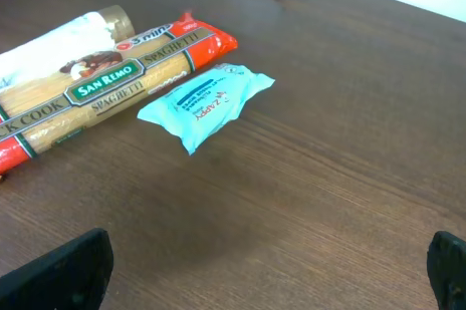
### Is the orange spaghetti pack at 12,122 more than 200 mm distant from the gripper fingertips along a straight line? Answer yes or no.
yes

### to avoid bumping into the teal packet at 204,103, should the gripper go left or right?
right

